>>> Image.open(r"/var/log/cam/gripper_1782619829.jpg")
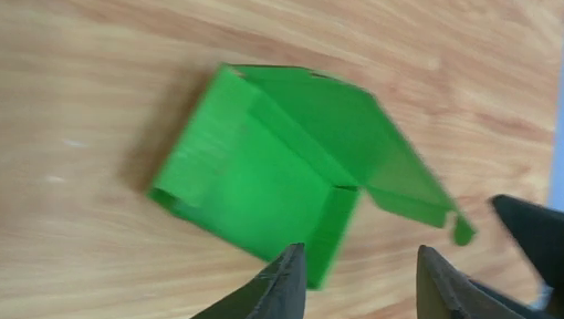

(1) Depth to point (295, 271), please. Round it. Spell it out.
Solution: five inches
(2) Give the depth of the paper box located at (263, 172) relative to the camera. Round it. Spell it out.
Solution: twelve inches
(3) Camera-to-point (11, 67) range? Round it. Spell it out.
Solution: nine inches
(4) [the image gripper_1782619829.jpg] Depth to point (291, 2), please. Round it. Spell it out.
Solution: thirteen inches
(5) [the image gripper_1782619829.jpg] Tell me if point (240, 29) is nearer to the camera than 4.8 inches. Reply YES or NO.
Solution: NO
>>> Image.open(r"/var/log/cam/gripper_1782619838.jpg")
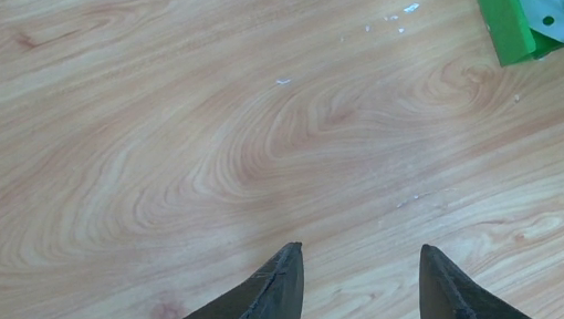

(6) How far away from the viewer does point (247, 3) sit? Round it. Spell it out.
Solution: ten inches
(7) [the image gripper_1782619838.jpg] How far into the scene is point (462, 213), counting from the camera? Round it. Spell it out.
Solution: ten inches
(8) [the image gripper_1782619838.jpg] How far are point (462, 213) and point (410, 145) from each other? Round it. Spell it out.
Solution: two inches
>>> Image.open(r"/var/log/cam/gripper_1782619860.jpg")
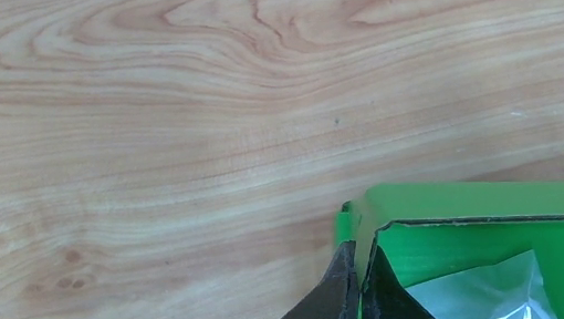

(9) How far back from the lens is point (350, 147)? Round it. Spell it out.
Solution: eight inches
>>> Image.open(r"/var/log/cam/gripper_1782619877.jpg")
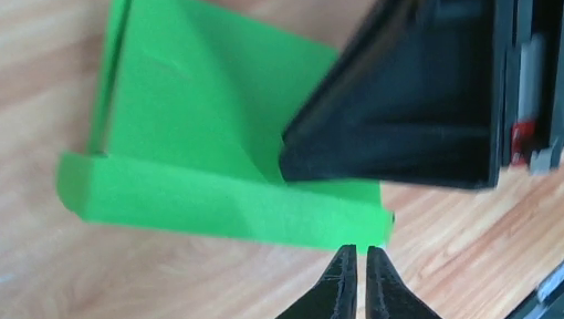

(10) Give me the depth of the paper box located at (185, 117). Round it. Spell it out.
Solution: eight inches
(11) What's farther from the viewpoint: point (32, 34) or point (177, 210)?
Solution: point (32, 34)
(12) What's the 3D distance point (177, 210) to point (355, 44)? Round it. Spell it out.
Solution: four inches
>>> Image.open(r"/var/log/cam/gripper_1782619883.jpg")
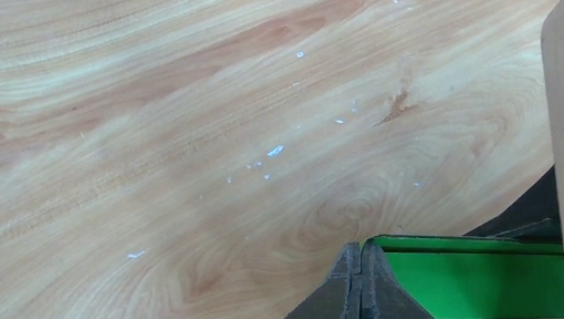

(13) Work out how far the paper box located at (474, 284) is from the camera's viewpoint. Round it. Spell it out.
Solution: six inches
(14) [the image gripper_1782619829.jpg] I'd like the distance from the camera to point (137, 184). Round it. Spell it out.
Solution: ten inches
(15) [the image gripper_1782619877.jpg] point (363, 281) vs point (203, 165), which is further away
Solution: point (363, 281)
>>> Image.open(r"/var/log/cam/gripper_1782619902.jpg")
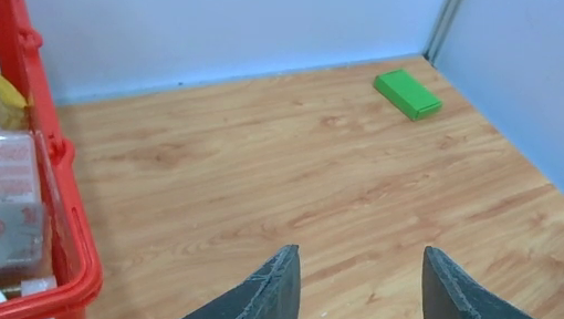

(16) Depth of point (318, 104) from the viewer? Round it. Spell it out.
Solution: thirty-seven inches
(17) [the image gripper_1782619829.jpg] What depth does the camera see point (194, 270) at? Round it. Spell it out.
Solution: eleven inches
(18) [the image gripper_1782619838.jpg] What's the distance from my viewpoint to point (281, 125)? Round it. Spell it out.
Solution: ten inches
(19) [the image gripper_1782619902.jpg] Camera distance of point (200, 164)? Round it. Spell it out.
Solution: thirty-one inches
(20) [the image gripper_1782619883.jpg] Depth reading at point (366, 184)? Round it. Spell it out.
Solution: ten inches
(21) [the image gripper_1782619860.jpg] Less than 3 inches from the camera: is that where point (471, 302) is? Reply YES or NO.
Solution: NO
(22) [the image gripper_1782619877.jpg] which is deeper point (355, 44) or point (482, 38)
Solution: point (355, 44)
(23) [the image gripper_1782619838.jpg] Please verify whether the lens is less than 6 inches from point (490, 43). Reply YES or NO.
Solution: NO
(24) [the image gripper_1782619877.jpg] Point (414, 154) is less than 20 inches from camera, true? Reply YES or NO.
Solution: YES
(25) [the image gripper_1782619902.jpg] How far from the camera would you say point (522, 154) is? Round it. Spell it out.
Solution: thirty-seven inches
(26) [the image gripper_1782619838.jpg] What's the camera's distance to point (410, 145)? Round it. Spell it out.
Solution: ten inches
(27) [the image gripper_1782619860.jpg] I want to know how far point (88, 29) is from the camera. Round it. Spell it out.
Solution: nine inches
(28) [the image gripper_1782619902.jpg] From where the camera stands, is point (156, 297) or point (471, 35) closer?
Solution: point (156, 297)
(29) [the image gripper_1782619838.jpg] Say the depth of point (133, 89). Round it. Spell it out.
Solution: ten inches
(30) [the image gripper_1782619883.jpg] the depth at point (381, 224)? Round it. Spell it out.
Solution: ten inches
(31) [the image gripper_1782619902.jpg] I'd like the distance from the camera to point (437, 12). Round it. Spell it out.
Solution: forty-four inches
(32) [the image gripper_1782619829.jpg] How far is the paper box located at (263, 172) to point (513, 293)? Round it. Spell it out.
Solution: eighteen inches
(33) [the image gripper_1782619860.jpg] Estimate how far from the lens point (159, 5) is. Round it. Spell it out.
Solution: nine inches
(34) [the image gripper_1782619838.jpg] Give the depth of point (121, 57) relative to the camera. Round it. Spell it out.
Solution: ten inches
